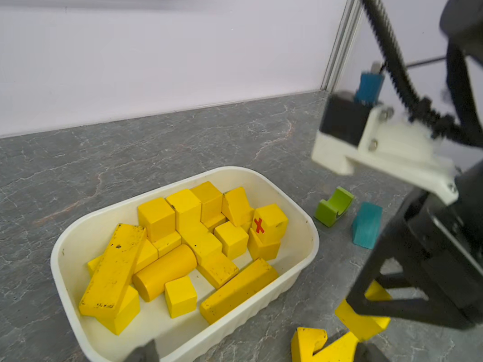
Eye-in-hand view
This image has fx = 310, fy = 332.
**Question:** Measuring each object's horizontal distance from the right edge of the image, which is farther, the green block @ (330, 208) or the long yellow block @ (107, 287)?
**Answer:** the long yellow block

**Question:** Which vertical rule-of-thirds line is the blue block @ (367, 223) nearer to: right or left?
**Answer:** right

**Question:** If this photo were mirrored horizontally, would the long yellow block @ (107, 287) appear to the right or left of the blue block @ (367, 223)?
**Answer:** right

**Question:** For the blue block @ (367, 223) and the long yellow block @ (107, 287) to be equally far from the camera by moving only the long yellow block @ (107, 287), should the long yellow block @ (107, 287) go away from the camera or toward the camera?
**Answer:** away from the camera

